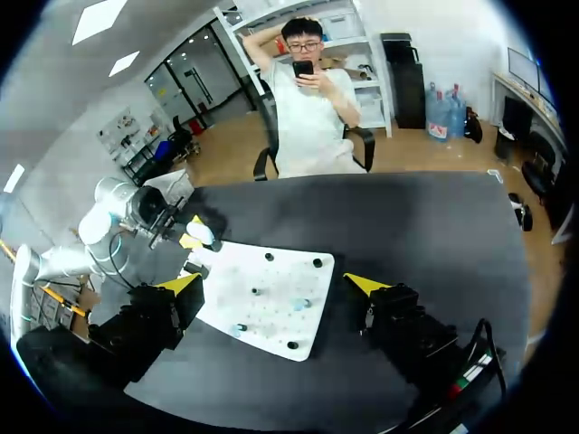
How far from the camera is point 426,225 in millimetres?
235

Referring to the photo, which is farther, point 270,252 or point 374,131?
point 374,131

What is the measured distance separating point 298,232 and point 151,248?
29.0 cm

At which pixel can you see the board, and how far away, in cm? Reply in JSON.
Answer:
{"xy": [271, 304], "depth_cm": 25.2}

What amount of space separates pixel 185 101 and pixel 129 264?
4747mm

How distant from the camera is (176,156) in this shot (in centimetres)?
329.5

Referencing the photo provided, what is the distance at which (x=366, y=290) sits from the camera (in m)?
0.08

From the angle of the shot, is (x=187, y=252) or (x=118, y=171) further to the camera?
(x=118, y=171)

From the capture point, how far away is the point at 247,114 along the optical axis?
12.184 ft

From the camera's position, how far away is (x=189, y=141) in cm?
337.7

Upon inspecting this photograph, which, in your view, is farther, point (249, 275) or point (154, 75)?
point (154, 75)

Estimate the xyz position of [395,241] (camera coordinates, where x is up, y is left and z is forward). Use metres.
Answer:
(-0.046, -0.173, 0.245)

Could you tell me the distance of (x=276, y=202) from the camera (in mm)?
399

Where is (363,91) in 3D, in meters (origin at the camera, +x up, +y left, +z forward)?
(1.172, -0.824, 1.479)

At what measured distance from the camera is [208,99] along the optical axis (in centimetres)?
374.4

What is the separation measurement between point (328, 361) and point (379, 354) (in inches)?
2.49

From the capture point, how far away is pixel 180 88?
3.46 m

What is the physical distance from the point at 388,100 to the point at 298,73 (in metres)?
1.56
